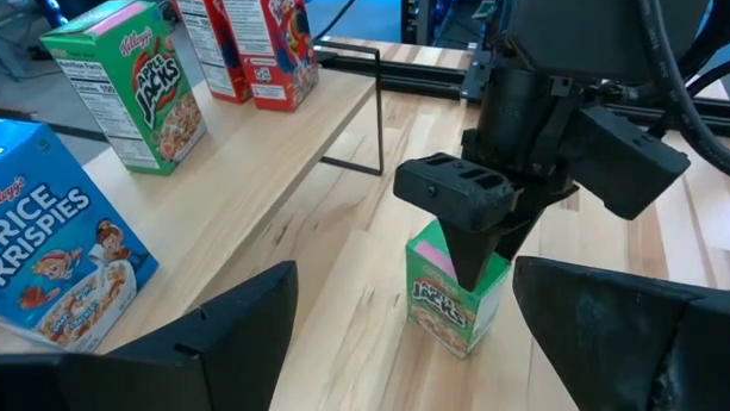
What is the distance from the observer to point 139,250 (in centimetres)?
25.3

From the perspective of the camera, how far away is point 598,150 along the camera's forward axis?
0.209 m

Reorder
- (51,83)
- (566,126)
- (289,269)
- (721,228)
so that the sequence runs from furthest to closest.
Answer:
(51,83) → (721,228) → (566,126) → (289,269)

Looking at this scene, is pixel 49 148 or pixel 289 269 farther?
pixel 49 148

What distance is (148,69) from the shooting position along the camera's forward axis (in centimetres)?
30.6

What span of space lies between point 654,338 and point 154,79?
1.163 feet

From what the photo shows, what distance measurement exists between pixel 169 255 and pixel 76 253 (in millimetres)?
73

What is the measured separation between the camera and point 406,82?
2.319 feet

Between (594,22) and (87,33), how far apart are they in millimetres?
304

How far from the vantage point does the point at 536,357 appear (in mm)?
360

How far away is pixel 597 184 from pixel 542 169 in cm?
3.0

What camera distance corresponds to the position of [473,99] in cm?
66.1

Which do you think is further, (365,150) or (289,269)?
(365,150)

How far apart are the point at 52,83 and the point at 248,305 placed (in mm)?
3348

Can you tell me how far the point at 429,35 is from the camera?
7.435ft

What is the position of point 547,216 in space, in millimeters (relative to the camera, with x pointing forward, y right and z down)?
(488, 232, 14)

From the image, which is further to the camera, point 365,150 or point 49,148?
point 365,150

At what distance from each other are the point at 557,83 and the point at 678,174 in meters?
0.074

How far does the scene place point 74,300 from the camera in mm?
213

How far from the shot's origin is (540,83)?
21.5 centimetres

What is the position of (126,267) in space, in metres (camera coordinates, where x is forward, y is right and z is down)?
(0.244, -0.151, 0.039)

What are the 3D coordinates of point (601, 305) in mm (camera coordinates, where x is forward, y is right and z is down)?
(71, 44, 19)

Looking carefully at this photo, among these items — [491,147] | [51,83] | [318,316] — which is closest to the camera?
[491,147]
